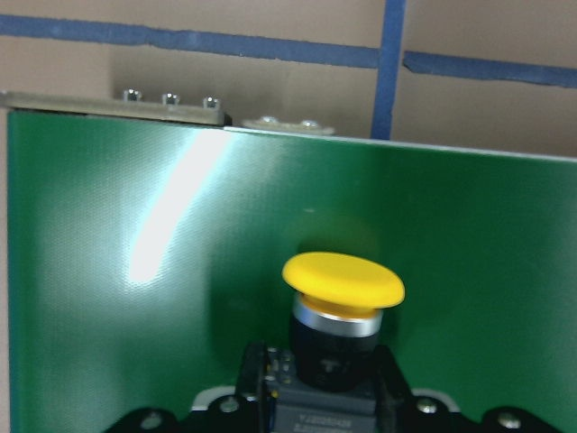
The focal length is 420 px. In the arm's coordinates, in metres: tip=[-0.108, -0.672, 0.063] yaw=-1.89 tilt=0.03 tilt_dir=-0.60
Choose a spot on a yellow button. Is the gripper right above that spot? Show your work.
Yellow button: pixel (353, 281)
Spot straight below the gripper: (323, 368)
Gap right in the picture ≈ 0.010 m
Gap up in the picture ≈ 0.038 m
Picture right, in the arm's axes = (cos(yaw), sin(yaw)) = (cos(-1.89), sin(-1.89)) = (-0.314, -0.949)
Picture up, in the arm's axes = (-sin(yaw), cos(yaw)) = (0.949, -0.314)
Move = gap right * picture right + gap up * picture up = 0.010 * (-0.314, -0.949) + 0.038 * (0.949, -0.314) = (0.033, -0.021) m
New position = tip + move = (-0.108, -0.672) + (0.033, -0.021) = (-0.075, -0.693) m
Distance to move = sqrt(0.033^2 + (-0.021)^2) = 0.039 m
Lined up (within 0.02 m)? 0.039 >= 0.02, so no
